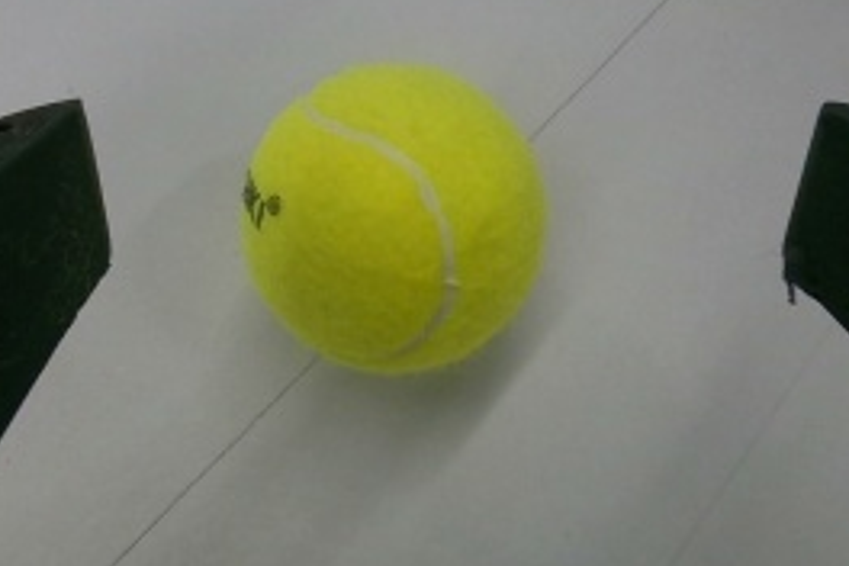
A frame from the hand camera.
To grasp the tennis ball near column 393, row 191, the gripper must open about 2.4 inches.
